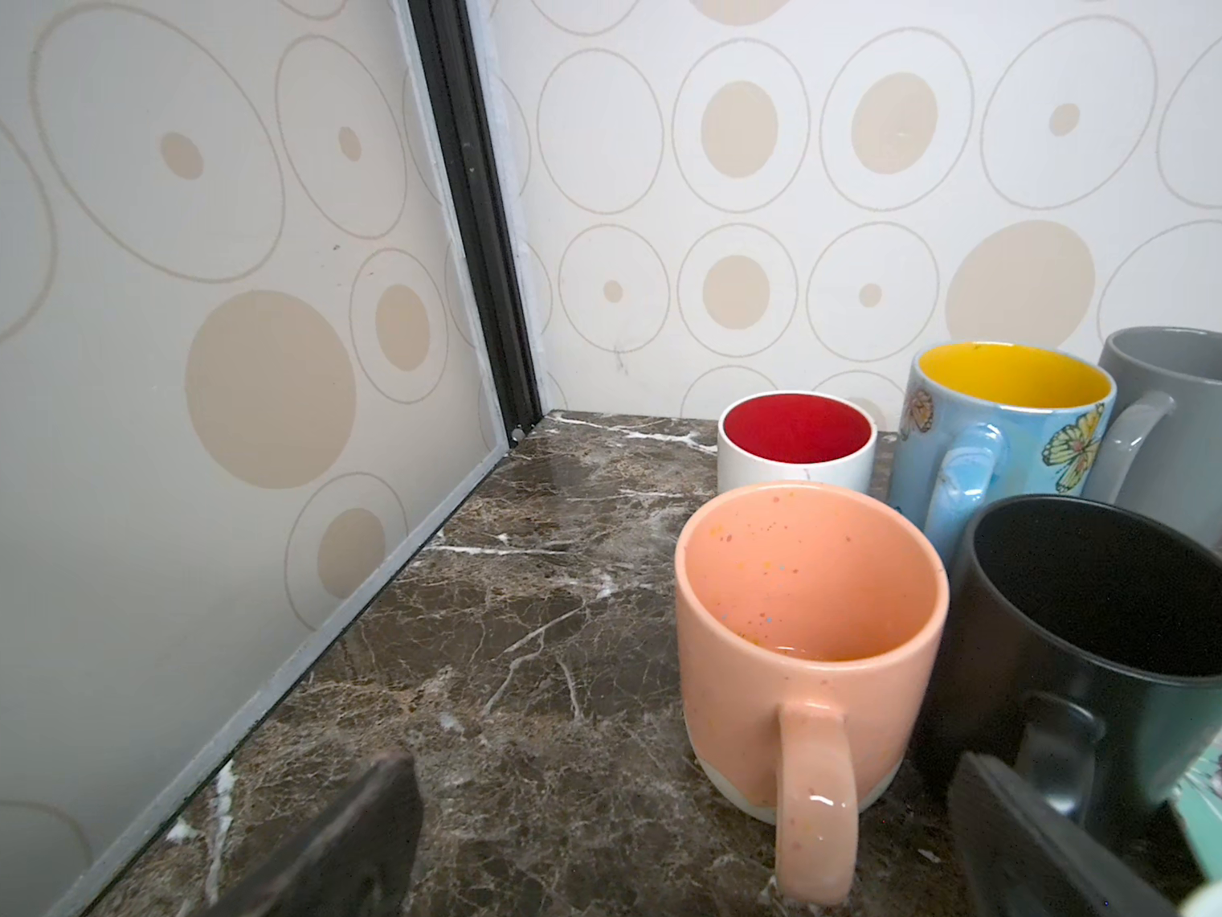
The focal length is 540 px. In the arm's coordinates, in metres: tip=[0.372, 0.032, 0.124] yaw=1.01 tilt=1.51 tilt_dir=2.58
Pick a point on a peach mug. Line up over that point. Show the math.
Peach mug: pixel (800, 616)
Going straight down, the gripper lands: below the picture
Error right in the picture ≈ 0.047 m
Error up in the picture ≈ 0.124 m
Picture right, in the arm's axes = (cos(yaw), sin(yaw)) = (cos(1.01), sin(1.01)) = (0.532, 0.847)
Picture up, in the arm's axes = (-sin(yaw), cos(yaw)) = (-0.847, 0.532)
Move = error right × picture right + error up × picture up = 0.047 × (0.532, 0.847) + 0.124 × (-0.847, 0.532) = (-0.080, 0.106) m
New position = tip + move = (0.372, 0.032) + (-0.080, 0.106) = (0.292, 0.138) m
Length of the move = √((-0.080)² + 0.106²) = 0.133 m
Already lined up (within 0.02 m)? 0.133 ≥ 0.02, so no
